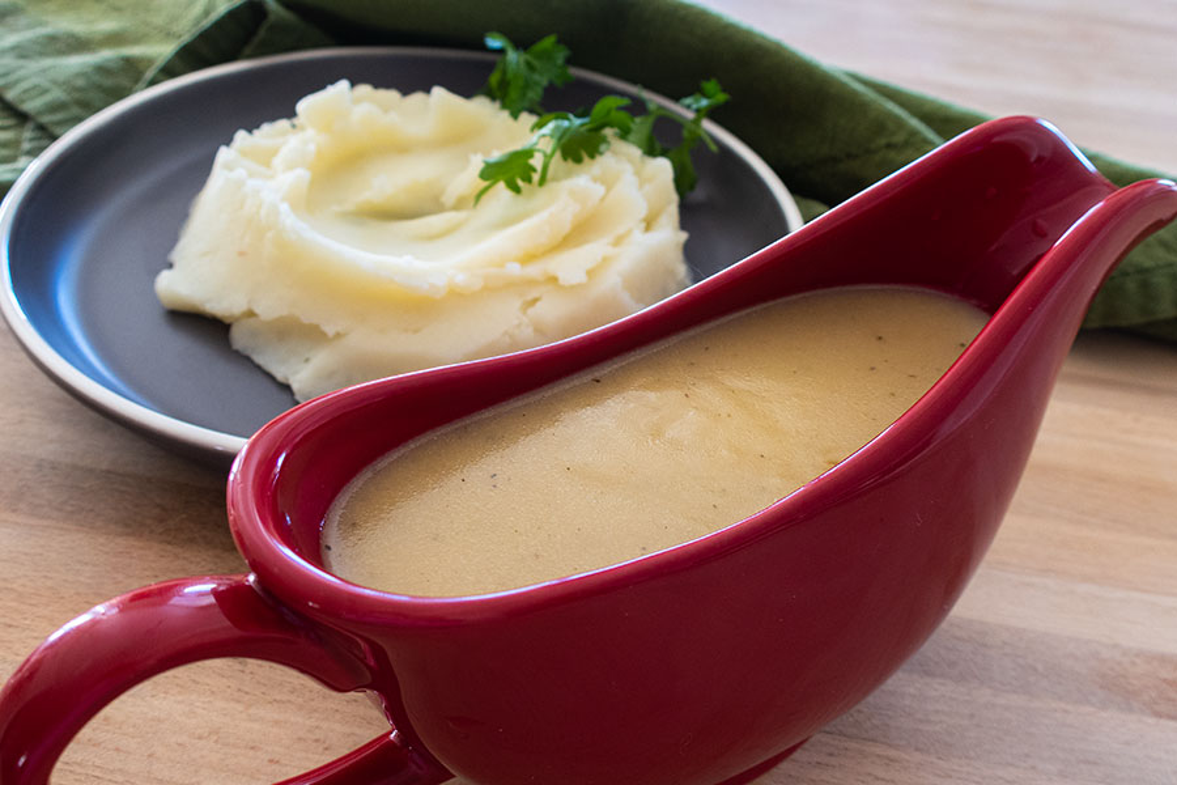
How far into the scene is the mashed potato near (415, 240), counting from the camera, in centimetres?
42.5 centimetres
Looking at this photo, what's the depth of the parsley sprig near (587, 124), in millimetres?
440 millimetres
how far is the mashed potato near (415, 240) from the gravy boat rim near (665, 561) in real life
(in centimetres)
18.2 centimetres
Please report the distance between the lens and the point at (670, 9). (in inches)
19.4 inches
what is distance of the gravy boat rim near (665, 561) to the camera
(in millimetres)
264 millimetres
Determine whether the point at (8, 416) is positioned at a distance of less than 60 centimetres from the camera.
yes
